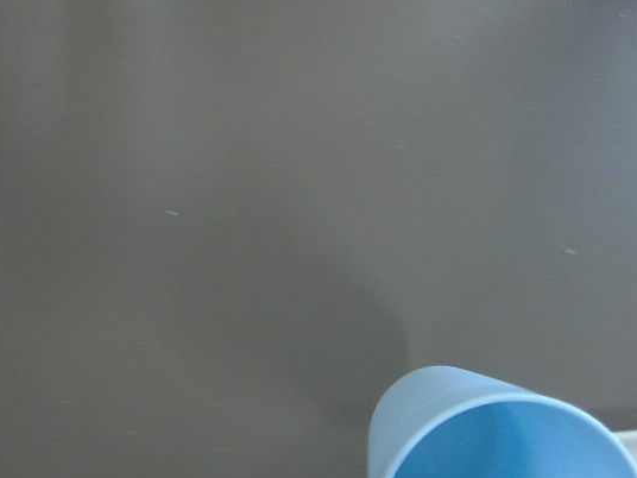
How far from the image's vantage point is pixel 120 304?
0.254 metres

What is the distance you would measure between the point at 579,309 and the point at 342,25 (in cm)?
19.2

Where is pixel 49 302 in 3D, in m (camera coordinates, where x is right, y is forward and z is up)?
(-0.120, 0.251, -0.028)

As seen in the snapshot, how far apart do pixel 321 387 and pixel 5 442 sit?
0.454ft

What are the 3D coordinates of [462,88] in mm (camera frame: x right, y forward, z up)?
(76, 288, 79)

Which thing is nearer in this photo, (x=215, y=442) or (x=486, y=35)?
(x=215, y=442)

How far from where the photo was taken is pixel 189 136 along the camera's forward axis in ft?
0.875

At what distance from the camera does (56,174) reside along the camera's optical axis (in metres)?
0.257

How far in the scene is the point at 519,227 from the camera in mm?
285

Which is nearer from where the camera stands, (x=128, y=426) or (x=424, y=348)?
(x=128, y=426)

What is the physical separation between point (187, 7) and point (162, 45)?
0.92 inches

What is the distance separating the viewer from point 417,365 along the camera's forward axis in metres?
0.270

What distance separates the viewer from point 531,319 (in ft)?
0.918

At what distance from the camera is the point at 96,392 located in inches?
9.81

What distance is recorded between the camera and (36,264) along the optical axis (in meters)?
0.252

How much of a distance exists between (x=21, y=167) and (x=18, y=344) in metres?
0.079

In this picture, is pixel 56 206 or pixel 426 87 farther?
pixel 426 87

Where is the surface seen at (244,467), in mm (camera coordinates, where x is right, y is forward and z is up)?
(-34, 254, -104)

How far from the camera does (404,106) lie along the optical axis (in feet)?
0.928

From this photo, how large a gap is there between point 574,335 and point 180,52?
24.4 centimetres

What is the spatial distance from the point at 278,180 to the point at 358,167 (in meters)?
0.041
